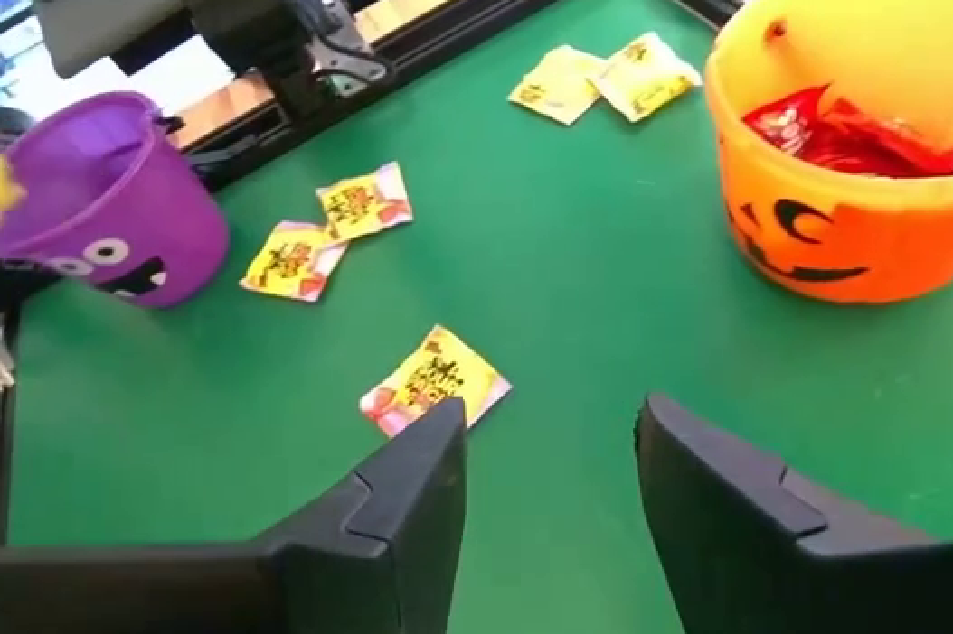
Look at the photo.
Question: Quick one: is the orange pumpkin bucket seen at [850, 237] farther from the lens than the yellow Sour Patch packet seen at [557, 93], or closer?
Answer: Closer

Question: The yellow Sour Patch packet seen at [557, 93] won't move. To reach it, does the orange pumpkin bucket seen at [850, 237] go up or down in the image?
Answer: Up

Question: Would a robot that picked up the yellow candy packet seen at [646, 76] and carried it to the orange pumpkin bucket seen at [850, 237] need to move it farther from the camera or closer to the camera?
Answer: Closer

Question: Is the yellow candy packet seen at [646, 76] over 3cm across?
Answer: Yes

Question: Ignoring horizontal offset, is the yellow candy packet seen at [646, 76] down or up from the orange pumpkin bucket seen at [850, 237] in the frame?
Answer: Up

